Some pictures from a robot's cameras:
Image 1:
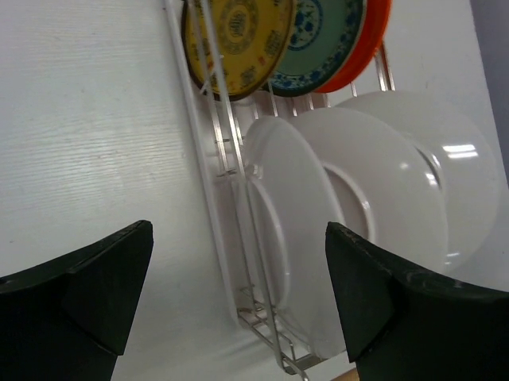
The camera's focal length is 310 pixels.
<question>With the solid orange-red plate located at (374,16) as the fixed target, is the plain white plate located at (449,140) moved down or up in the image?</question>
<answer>up</answer>
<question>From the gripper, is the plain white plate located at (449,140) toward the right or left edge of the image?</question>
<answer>right</answer>
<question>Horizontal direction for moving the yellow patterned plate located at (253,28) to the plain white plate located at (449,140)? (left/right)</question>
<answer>right</answer>
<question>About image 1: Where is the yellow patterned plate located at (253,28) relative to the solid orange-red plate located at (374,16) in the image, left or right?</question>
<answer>left</answer>
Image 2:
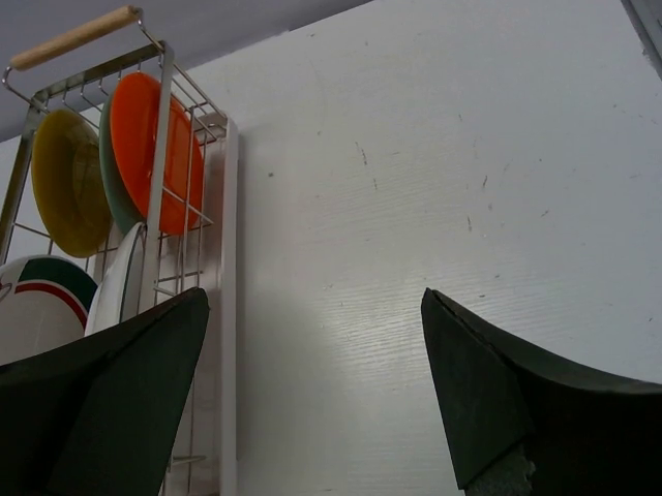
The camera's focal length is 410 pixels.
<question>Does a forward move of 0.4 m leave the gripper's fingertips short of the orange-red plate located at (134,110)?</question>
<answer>No</answer>
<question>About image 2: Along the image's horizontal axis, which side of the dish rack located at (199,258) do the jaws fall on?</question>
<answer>right</answer>
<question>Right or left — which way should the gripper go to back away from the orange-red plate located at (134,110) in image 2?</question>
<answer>right</answer>
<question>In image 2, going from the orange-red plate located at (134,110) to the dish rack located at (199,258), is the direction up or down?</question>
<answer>down</answer>
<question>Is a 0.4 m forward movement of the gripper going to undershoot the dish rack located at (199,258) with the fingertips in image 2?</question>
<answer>No</answer>
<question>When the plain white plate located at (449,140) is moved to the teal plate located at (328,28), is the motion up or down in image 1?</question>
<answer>up</answer>
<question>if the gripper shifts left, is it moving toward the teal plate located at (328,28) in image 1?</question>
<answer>No</answer>
